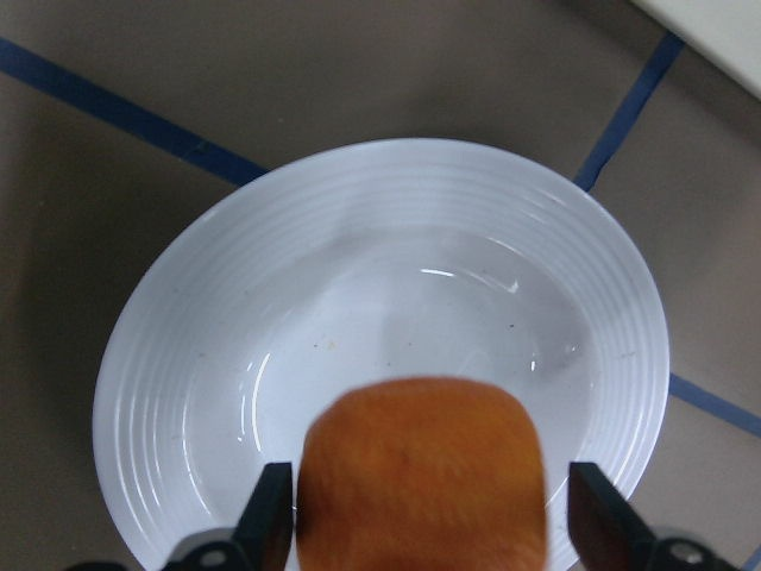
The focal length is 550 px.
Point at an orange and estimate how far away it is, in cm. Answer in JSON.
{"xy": [421, 475], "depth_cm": 14.3}
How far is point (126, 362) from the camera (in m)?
0.185
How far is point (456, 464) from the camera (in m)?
0.145
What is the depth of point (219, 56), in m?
0.189
